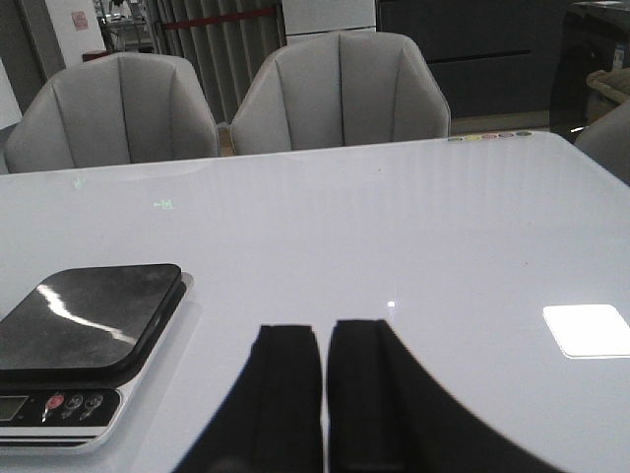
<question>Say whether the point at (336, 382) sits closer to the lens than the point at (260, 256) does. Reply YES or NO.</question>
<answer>YES</answer>
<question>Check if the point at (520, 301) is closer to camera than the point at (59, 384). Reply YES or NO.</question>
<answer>NO</answer>
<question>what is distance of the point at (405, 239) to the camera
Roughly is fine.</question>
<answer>The camera is 21 inches from the point at (405, 239).</answer>
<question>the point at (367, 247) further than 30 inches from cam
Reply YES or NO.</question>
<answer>NO</answer>
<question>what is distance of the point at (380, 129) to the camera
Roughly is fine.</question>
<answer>43 inches, roughly.</answer>
